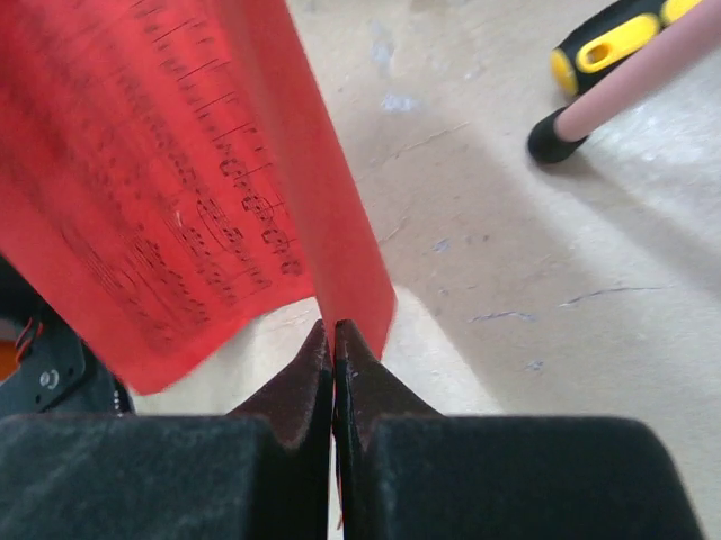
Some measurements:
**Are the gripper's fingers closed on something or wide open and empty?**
The gripper's fingers are closed on something.

**I need the actual distance from the red sheet-music page at x=113, y=146 to the point at x=620, y=39, not the on-screen one.**
0.215 m.

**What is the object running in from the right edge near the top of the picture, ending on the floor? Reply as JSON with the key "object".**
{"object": "pink pole with a black tip"}

**is the point at x=620, y=39 closer than 0.1 m to the camera
Return a boolean.**
False

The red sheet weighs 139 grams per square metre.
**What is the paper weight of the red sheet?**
The red sheet's paper weight is 139 grams per square metre.

**Which has the larger depth value, pixel x=501, y=311 or pixel x=38, y=329?**
Pixel x=38, y=329.

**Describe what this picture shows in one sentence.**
A dark gripper pinches a red sheet with printed markings above a pale, scuffed floor, with a pink pole with a black tip and a yellow-and-black object at the upper right.

**what depth is the point at x=642, y=79 at**
0.152 m.

